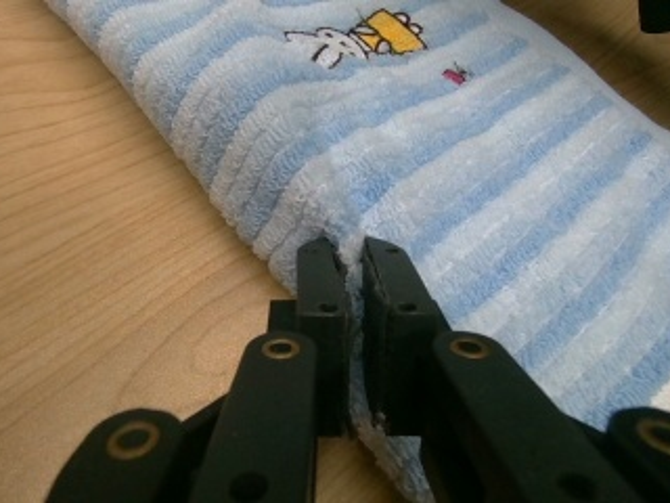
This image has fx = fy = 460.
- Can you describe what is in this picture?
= A black two-fingered gripper is holding the edge of a blue and white striped cloth with a small embroidered cartoon character, on a wood-grain surface.
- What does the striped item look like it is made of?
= Soft terry cloth
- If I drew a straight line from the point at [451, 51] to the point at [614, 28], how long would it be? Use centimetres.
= 10.8
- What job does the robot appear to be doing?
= It seems to be gripping a cloth, perhaps to fold or move it.
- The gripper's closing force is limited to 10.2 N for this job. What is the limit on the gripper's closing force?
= The closing force is limited to 10.2 N.
